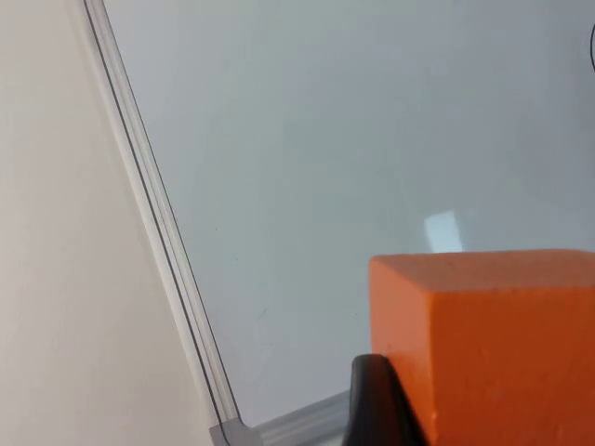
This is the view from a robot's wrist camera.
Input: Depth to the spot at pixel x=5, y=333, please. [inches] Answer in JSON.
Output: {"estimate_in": 12.4}
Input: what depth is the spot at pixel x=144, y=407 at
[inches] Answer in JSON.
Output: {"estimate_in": 12.3}
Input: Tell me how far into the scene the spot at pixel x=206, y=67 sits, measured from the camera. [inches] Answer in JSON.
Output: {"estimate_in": 14.0}
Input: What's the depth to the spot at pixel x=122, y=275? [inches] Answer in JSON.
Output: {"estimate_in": 12.8}
